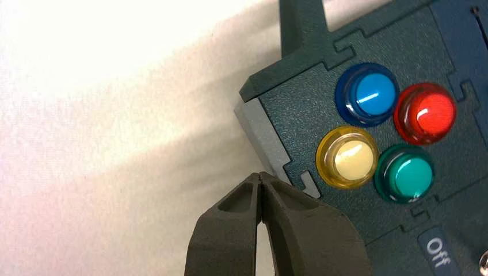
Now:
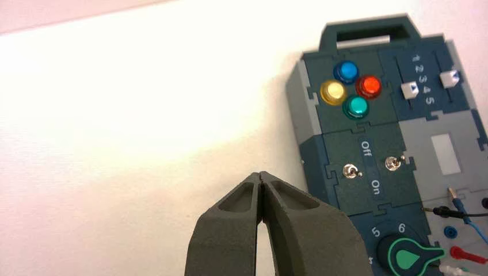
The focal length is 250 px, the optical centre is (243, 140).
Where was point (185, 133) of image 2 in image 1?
[89, 174]
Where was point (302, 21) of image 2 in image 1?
out of view
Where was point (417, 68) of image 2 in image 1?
out of view
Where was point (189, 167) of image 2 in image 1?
[106, 233]
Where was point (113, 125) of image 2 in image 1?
out of view
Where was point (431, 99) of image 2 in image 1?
out of view
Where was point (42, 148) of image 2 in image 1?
out of view
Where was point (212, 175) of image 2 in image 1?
[148, 241]
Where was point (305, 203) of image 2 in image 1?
on the gripper
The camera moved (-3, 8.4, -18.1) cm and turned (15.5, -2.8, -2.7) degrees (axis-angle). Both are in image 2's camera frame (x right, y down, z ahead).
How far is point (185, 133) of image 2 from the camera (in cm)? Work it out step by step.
Same point in image 1: (89, 174)
Lens distortion: small
With the camera's turn undone = (89, 174) rotated by (-15.5, 2.8, 2.7) degrees = (92, 238)
Shift in y = 238 - 133 = 105 px
Pixels from centre = 238 - 140 = 98 px
Depth = (focal length * move down - pixels from centre * move ahead) / shift = (250 * 8.4 - 98 * (-18.1)) / 105 = (2100 - (-1773.8)) / 105 = 3873.8 / 105 = 36.9 cm
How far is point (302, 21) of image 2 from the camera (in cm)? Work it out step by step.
Same point in image 1: out of view, so can't triangulate
Depth ~ 41.1 cm
